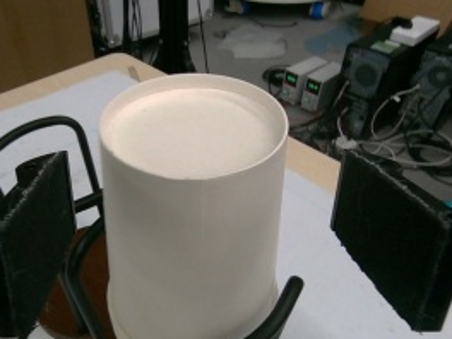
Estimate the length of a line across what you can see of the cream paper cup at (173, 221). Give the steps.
Actual size: about 5.4 cm
Opposite edges: (107, 221), (278, 221)
Apparent size = 278 - 107 = 171 px
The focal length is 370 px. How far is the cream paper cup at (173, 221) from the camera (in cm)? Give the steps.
Depth = focal length * actual size / apparent size = 370 * 5.4 / 171 = 11.7 cm
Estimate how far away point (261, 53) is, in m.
2.21
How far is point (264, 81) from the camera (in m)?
1.95
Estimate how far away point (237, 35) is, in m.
2.42
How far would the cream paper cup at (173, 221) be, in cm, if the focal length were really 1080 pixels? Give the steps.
Depth = focal length * actual size / apparent size = 1080 * 5.4 / 171 = 34.1 cm
